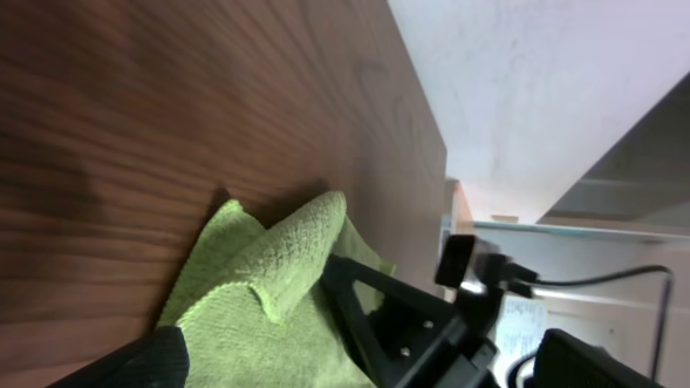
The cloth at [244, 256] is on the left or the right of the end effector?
left
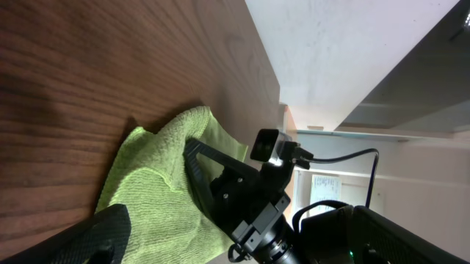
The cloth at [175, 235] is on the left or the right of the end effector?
left
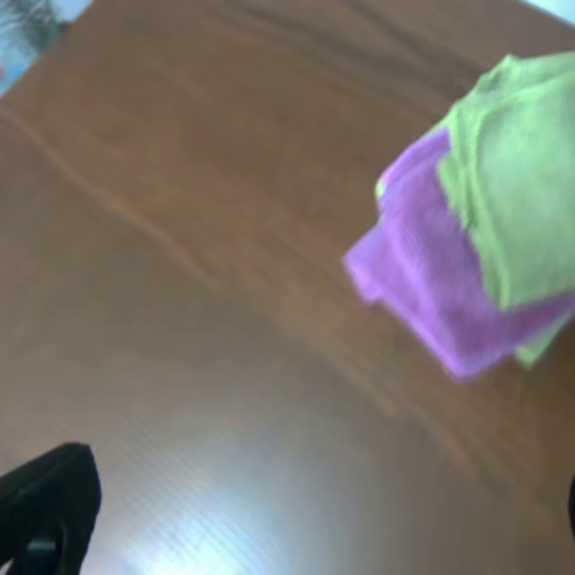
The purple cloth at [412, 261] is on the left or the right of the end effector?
right
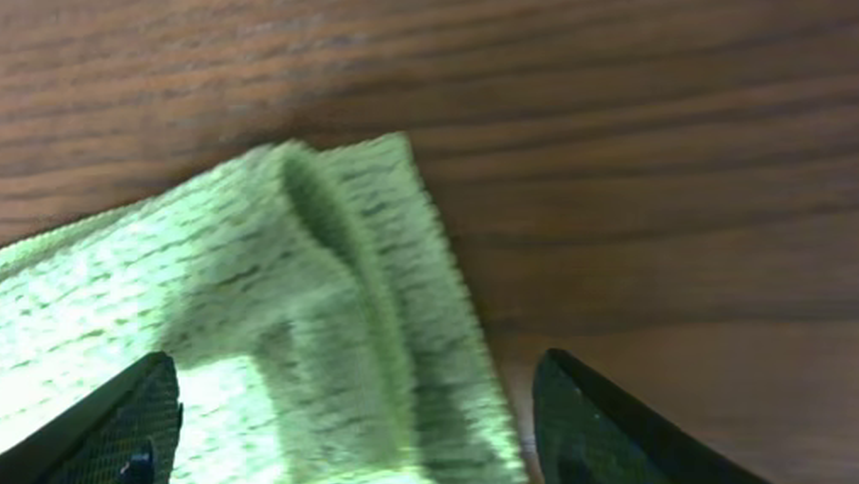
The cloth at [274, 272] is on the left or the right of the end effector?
left
